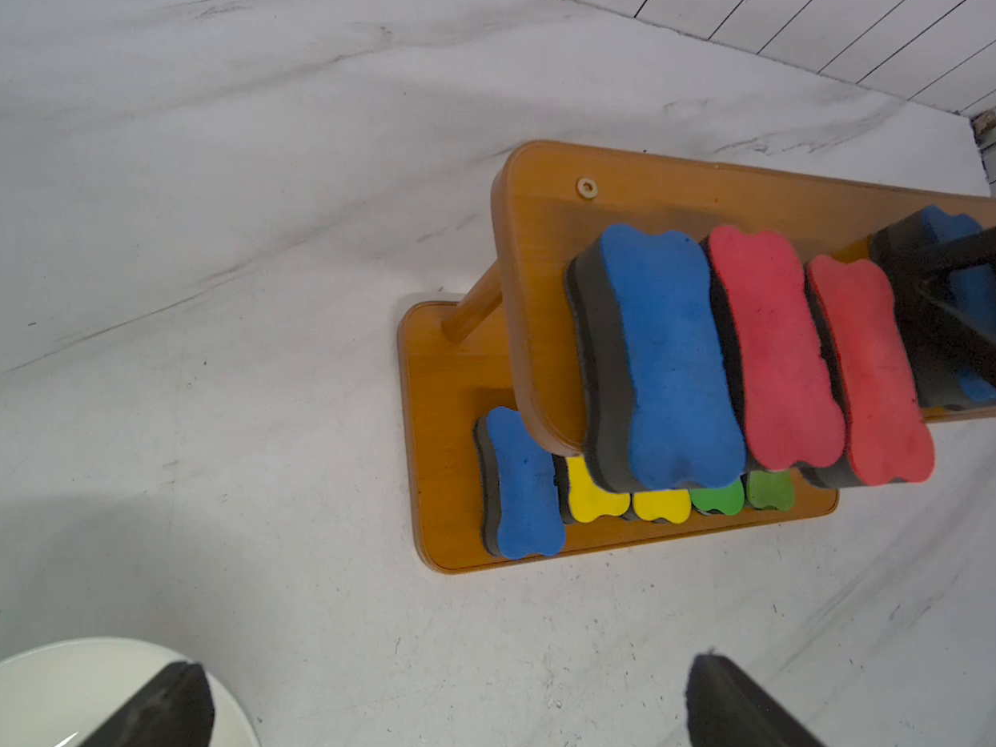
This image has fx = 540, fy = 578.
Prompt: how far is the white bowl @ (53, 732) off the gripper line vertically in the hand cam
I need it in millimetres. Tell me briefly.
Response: Just 126 millimetres down.

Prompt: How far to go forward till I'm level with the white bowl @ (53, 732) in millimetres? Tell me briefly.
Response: 68 millimetres from the fingertips.

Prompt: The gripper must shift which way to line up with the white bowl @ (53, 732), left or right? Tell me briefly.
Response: Left, judging by the image.

